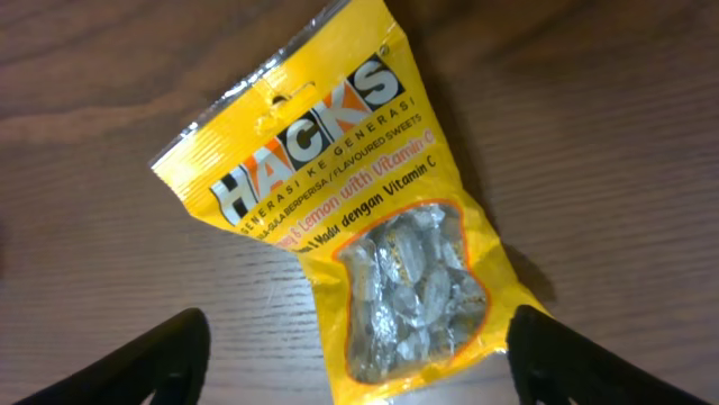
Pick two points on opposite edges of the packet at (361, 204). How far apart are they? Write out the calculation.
Physical span ~ 14.3 cm
Edge pixels: (256, 72), (482, 358)
Apparent span = sqrt((482 - 256)**2 + (358 - 72)**2) = 365 px
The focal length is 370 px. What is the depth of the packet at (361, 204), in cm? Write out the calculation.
Distance = focal length * physical span / apparent span = 370 * 14.3 / 365 = 14.5 cm
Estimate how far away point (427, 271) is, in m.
0.147
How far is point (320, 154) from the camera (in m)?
0.144
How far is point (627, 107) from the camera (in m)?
0.142
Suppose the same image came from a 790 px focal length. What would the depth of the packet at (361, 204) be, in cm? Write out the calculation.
Distance = focal length * physical span / apparent span = 790 * 14.3 / 365 = 31.0 cm
